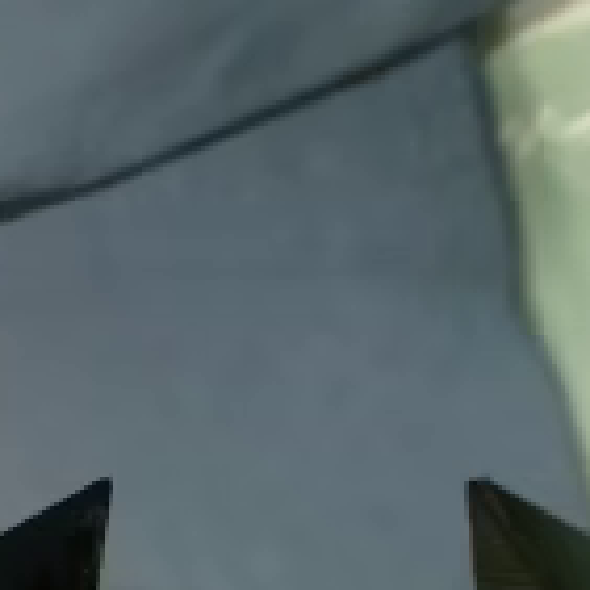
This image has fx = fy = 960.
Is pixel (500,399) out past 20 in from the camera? No
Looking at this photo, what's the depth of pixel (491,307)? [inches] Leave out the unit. 9.1
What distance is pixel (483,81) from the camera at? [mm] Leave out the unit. 216
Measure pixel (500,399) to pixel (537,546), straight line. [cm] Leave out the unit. 8.0
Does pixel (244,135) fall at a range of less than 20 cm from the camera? No
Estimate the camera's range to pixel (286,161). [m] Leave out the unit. 0.251
